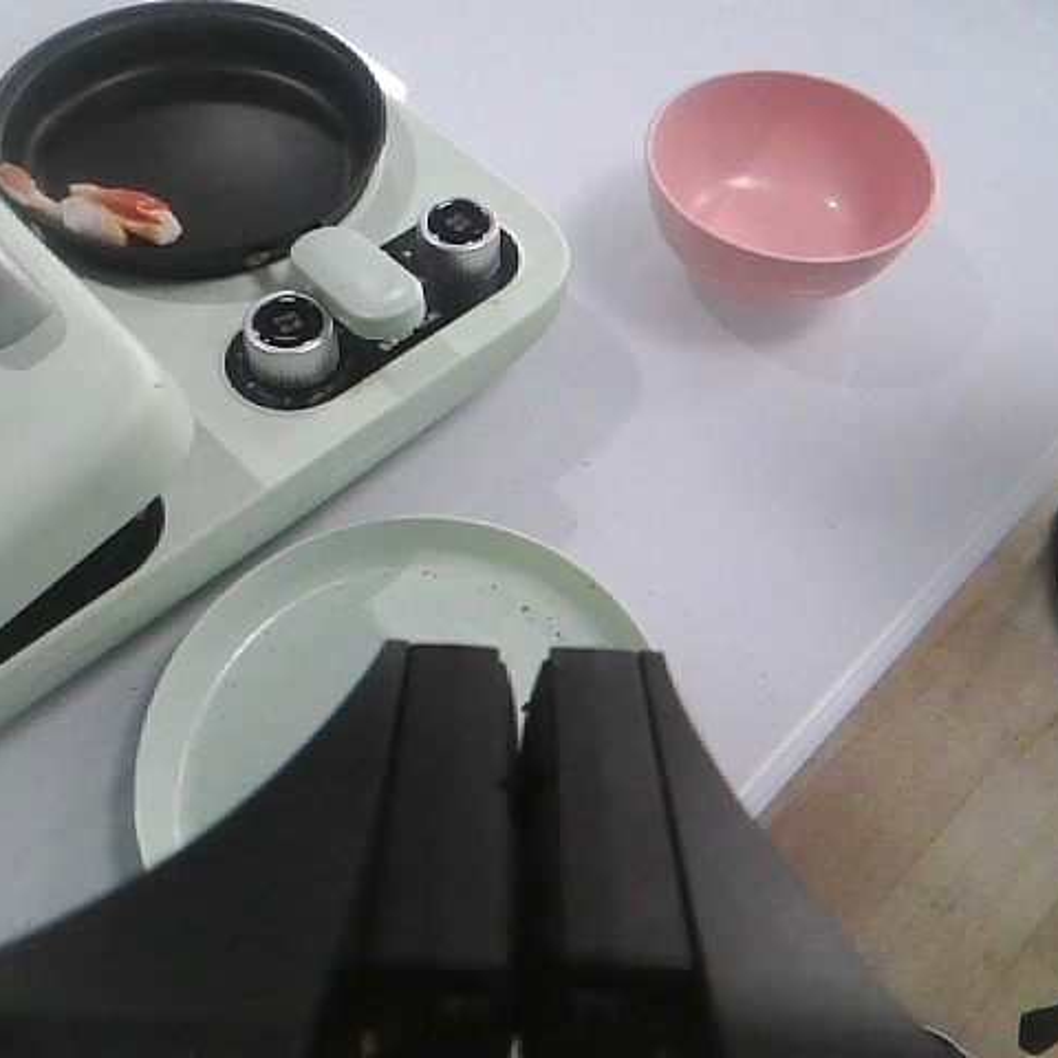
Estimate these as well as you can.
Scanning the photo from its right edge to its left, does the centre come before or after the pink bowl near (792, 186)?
After.
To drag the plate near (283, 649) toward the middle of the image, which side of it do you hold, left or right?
Right.
